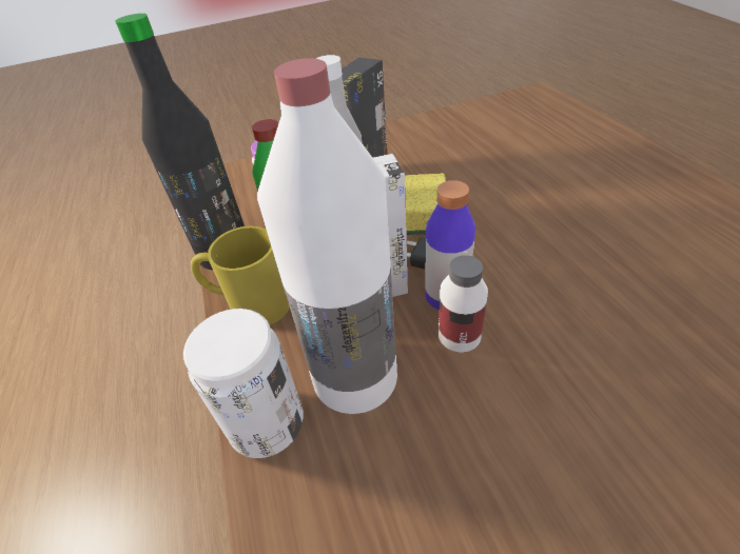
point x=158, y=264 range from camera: 1723 mm.
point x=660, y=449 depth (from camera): 396 mm.
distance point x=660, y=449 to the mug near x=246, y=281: 408 mm.
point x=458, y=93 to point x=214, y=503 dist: 2388 mm.
